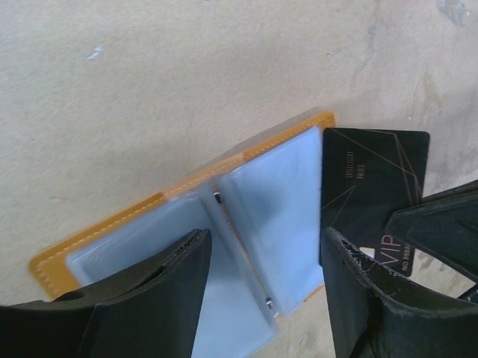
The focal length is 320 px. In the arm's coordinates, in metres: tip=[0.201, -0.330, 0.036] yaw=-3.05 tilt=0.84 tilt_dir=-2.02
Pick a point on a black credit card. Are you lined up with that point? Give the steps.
Black credit card: at (374, 158)
Where the gripper would land if lowered straight down: (246, 226)
Offset right in the picture ≈ 0.060 m
Offset up in the picture ≈ 0.035 m
Picture right, in the arm's axes = (cos(yaw), sin(yaw)) = (cos(-3.05), sin(-3.05)) = (-0.996, -0.091)
Picture up, in the arm's axes = (-sin(yaw), cos(yaw)) = (0.091, -0.996)
Move = offset right · picture right + offset up · picture up = 0.060 · (-0.996, -0.091) + 0.035 · (0.091, -0.996) = (-0.057, -0.040) m
Goal = tip + move = (0.201, -0.330) + (-0.057, -0.040) = (0.144, -0.370) m
Distance to move = √((-0.057)² + (-0.040)²) = 0.070 m
Lined up (within 0.02 m)? 0.070 ≥ 0.02, so no
